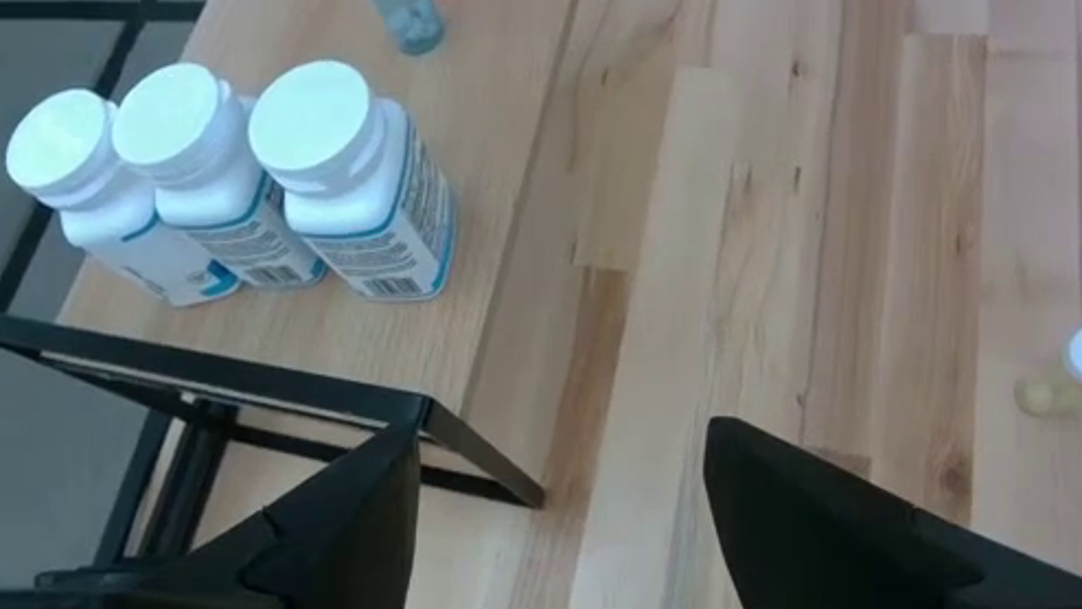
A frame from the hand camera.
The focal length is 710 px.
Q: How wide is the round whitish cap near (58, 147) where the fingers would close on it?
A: 3.9 centimetres
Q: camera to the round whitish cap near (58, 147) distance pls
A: 22.9 centimetres
